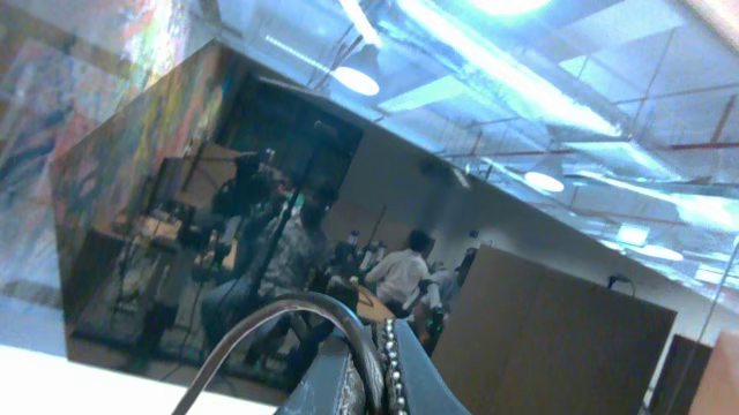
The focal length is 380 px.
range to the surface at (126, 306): 48.6 centimeters
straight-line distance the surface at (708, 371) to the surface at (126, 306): 105.9 centimeters
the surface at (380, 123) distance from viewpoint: 58.7 centimeters
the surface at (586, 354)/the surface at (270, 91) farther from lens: the surface at (586, 354)
